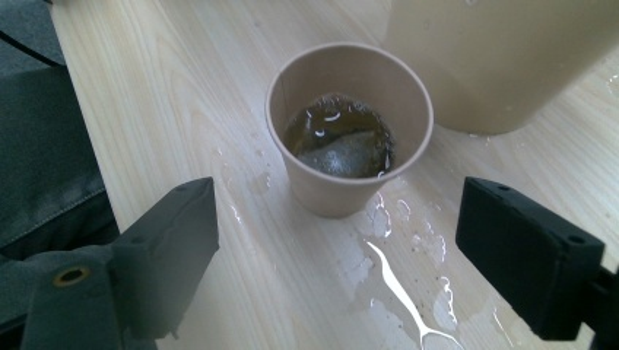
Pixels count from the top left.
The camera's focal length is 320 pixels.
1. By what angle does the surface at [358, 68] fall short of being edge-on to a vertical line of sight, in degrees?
7
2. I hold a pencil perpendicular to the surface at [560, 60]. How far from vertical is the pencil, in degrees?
85
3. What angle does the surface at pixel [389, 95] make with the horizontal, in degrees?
84
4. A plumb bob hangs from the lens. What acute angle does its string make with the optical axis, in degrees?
24
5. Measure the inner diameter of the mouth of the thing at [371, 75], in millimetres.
70
